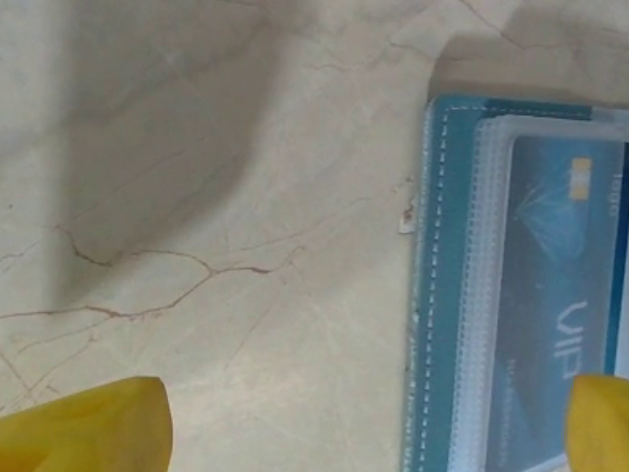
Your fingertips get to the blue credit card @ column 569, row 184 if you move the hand 5.3 centimeters to the right, 0.0 centimeters up and 7.4 centimeters forward.
